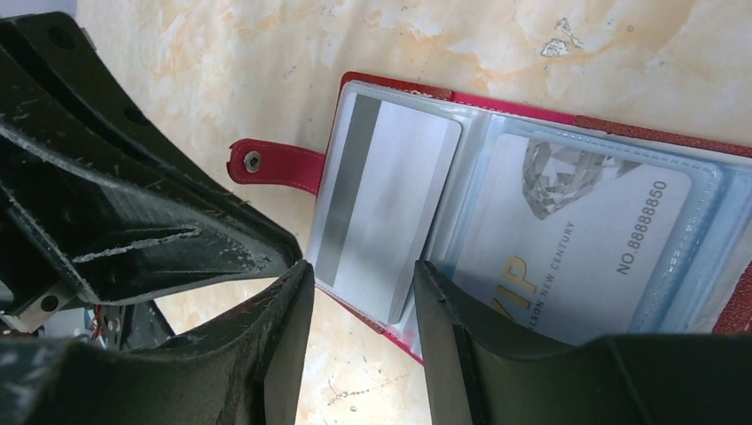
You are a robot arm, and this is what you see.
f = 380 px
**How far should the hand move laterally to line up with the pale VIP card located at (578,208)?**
2.5 inches to the right

